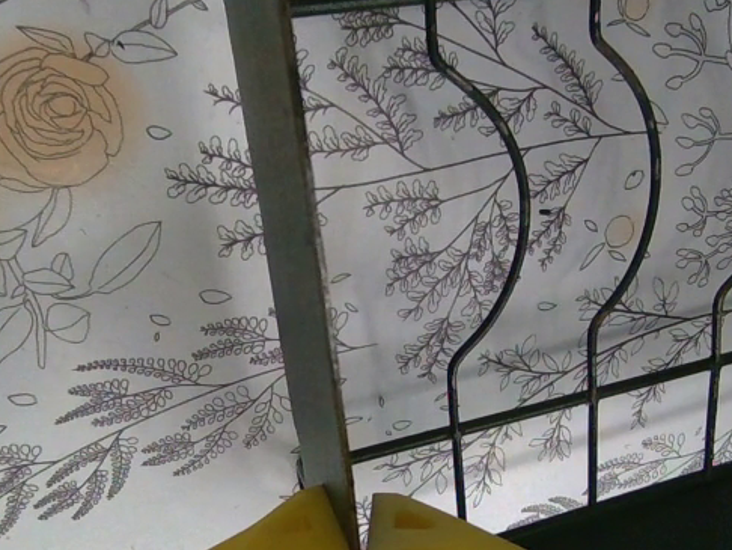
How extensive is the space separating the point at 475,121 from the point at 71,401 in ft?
0.37

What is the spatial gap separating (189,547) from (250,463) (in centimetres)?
2.8

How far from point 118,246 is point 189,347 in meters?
0.03

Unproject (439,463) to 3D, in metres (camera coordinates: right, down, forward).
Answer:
(0.020, 0.053, 0.162)

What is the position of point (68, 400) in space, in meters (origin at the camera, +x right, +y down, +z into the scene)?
(-0.067, 0.028, 0.128)

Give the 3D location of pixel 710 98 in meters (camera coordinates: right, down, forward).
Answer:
(0.090, -0.046, 0.158)

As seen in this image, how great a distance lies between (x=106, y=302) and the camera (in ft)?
0.41

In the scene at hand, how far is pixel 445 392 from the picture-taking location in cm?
15.7

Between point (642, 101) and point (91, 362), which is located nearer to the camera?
point (91, 362)

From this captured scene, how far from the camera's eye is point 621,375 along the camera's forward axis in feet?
0.57

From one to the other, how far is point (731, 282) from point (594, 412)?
56 millimetres

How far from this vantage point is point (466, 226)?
146mm

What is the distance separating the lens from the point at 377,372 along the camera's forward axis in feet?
0.49

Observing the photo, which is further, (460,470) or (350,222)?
(460,470)

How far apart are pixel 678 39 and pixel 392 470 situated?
0.13 meters

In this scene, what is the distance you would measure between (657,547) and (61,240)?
148 mm

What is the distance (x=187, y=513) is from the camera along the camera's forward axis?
144 millimetres

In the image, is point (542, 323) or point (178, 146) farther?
point (542, 323)

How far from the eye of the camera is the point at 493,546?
0.233 ft

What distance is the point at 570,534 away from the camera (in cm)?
13.8

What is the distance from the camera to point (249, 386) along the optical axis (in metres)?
0.14
